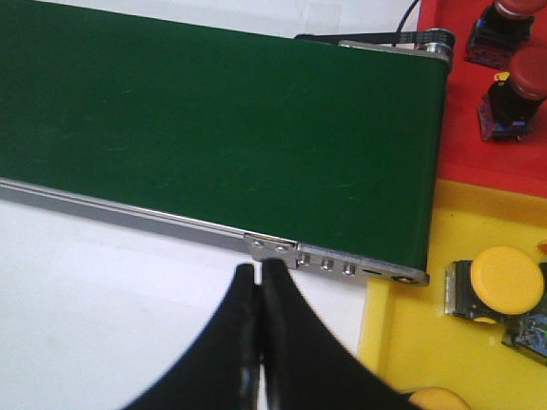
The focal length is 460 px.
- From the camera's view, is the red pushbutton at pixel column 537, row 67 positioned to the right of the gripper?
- Yes.
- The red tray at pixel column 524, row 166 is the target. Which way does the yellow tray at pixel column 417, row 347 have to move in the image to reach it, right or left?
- Right.
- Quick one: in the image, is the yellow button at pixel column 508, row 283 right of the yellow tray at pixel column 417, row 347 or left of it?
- Right.
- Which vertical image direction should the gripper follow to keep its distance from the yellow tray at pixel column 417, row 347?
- Up.
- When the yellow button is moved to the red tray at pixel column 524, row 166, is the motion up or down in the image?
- Up.
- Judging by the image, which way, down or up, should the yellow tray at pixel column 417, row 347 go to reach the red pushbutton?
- Up.
